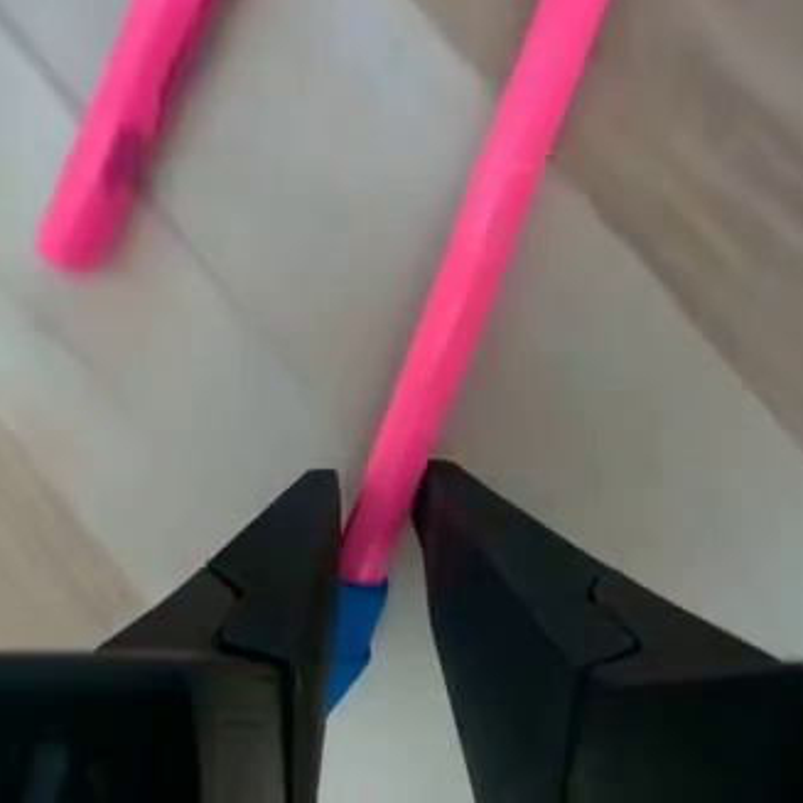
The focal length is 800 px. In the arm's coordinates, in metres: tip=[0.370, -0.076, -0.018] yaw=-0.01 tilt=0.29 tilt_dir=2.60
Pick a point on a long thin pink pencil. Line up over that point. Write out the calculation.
Long thin pink pencil: at (492, 209)
Spot straight below the gripper: (388, 508)
Offset right in the picture ≈ 0.014 m
Offset up in the picture ≈ 0.040 m
Picture right, in the arm's axes = (cos(yaw), sin(yaw)) = (cos(-0.01), sin(-0.01)) = (1.000, -0.010)
Picture up, in the arm's axes = (-sin(yaw), cos(yaw)) = (0.010, 1.000)
Move = offset right · picture right + offset up · picture up = 0.014 · (1.000, -0.010) + 0.040 · (0.010, 1.000) = (0.014, 0.040) m
New position = tip + move = (0.370, -0.076) + (0.014, 0.040) = (0.384, -0.036) m
Distance to move = √(0.014² + 0.040²) = 0.042 m
Already lined up (within 0.02 m)? 0.042 ≥ 0.02, so no
